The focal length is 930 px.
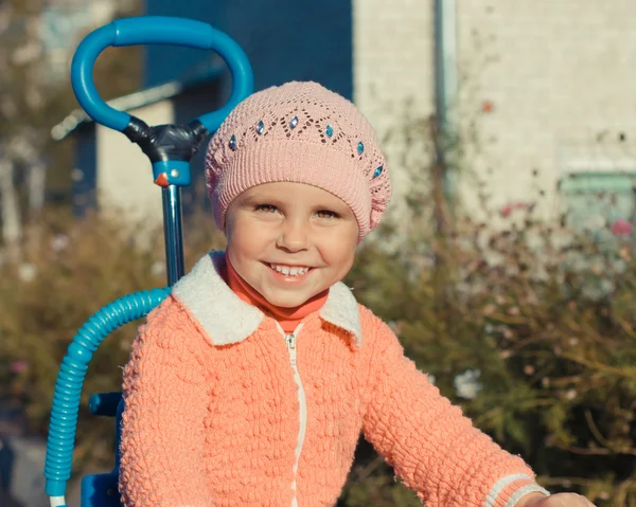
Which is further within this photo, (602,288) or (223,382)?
(602,288)

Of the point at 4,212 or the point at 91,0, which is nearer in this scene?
the point at 4,212

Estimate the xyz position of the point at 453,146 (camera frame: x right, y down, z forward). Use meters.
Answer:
(0.73, -0.58, 5.04)

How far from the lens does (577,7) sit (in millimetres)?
7816

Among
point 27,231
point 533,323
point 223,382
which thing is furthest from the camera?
point 27,231

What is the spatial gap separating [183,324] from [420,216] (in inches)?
112

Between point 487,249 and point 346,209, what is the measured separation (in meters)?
2.09

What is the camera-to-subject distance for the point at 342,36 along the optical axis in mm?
8219

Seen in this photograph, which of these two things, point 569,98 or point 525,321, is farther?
point 569,98

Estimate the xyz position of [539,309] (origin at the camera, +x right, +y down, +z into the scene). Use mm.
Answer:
(827, 210, 3477)

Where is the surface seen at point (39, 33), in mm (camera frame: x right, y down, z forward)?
(-9603, -7609, 32062)

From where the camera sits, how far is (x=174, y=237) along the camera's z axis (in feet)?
8.21

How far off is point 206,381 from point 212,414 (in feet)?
0.25

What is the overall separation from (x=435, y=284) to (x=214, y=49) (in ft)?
6.11

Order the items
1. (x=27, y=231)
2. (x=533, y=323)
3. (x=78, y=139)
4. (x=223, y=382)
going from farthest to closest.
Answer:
1. (x=78, y=139)
2. (x=27, y=231)
3. (x=533, y=323)
4. (x=223, y=382)

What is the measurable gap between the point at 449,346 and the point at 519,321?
389 millimetres

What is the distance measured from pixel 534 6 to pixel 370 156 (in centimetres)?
617

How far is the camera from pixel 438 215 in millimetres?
4754

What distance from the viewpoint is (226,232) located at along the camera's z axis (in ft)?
7.23

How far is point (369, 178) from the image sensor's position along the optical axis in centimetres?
217

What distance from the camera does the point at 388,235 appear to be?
477cm

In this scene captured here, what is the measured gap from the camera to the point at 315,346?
7.16ft

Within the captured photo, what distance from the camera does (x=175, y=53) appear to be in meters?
17.6
